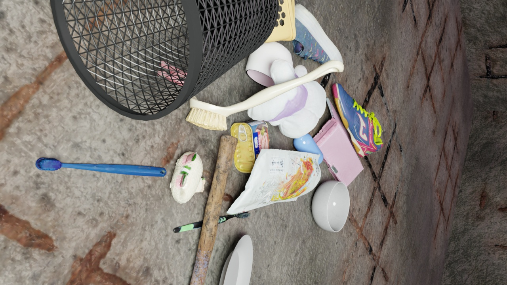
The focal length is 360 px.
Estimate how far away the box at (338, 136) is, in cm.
102.1
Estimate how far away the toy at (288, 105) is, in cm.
70.4
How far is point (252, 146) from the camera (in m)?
0.693
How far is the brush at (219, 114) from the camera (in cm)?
59.4
